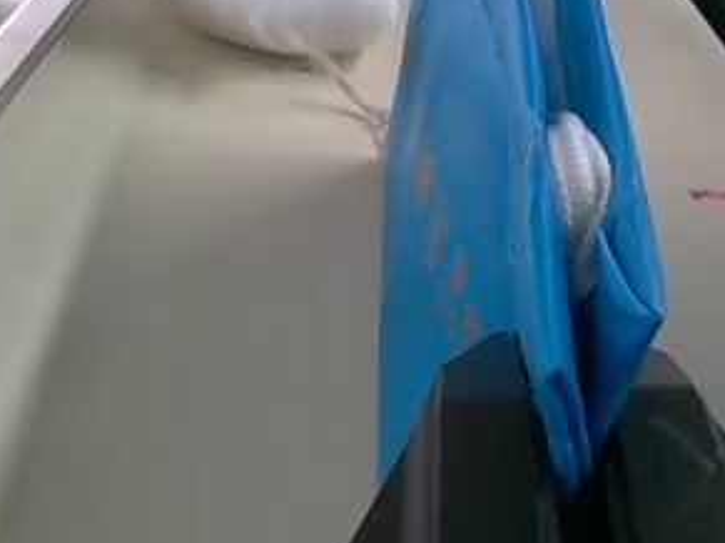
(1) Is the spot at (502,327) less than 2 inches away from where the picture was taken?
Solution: no
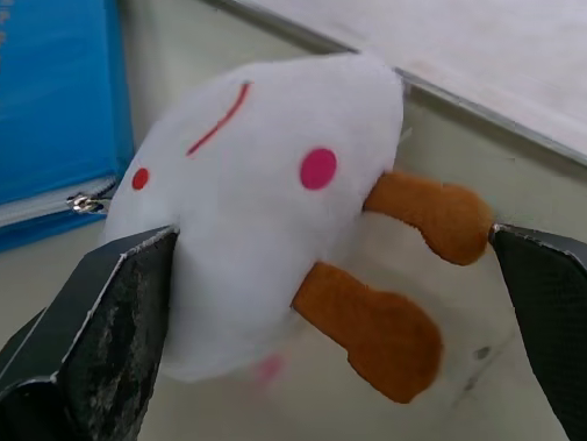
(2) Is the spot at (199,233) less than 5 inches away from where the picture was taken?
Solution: yes
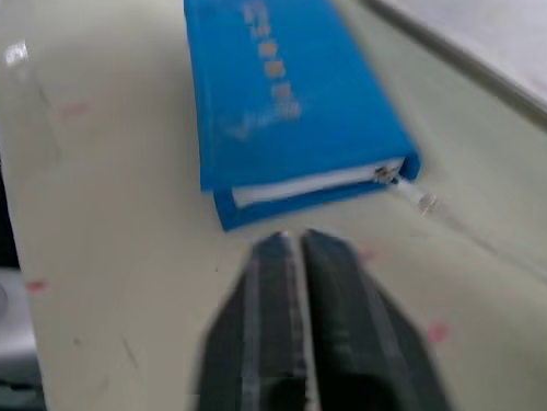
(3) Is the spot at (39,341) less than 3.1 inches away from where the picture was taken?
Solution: no
